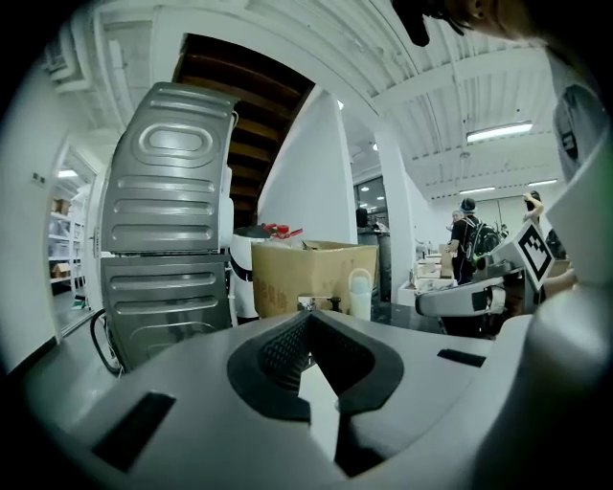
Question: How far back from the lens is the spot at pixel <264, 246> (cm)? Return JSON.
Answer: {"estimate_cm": 71.5}

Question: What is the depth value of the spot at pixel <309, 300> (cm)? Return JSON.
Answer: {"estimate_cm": 40.6}

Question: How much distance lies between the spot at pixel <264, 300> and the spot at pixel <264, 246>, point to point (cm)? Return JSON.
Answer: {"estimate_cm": 30.3}

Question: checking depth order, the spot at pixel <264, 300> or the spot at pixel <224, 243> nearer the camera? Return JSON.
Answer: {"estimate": "spot at pixel <224, 243>"}

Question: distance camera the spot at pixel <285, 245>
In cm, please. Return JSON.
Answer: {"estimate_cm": 69.5}

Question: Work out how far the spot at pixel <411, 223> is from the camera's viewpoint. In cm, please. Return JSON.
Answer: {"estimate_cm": 138.9}

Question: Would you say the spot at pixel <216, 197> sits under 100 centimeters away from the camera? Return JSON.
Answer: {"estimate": true}

